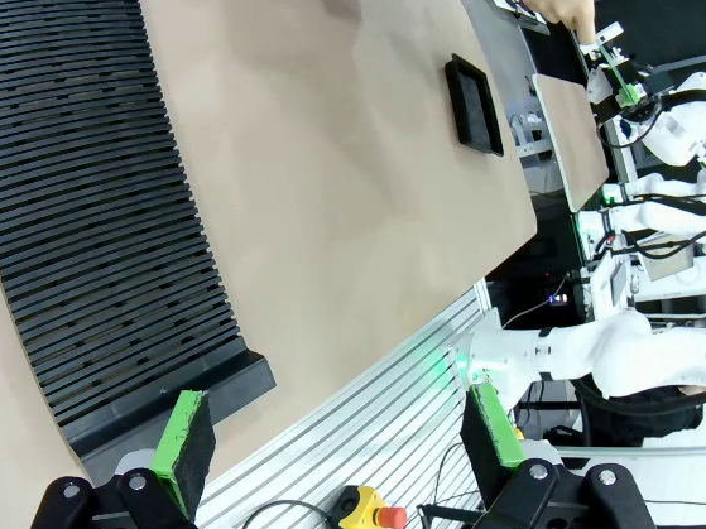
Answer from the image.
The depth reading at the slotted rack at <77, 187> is 11.9 inches.
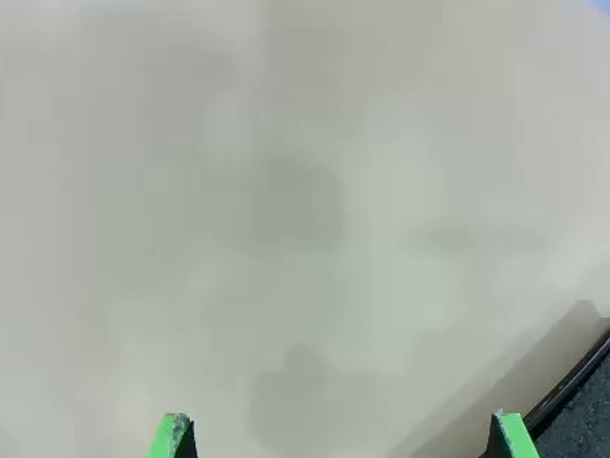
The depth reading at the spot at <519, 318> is 10.4 inches.
